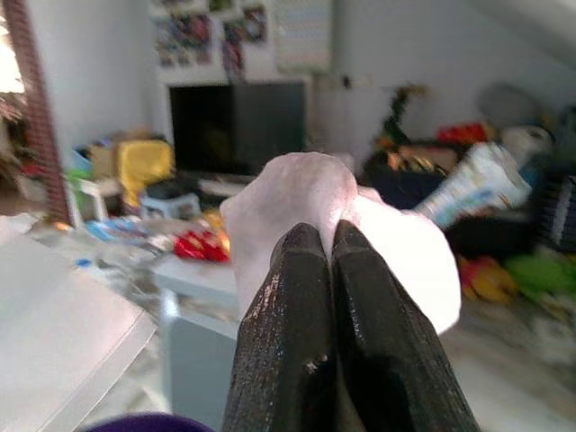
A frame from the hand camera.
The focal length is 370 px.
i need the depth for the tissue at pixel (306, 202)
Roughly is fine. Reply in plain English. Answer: Estimated at 11 cm.
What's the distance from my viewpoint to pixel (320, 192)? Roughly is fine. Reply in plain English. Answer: 10 cm from the camera.
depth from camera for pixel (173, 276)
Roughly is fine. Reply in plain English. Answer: About 102 cm.
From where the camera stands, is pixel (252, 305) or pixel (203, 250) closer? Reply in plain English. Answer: Pixel (252, 305) is the nearer one.
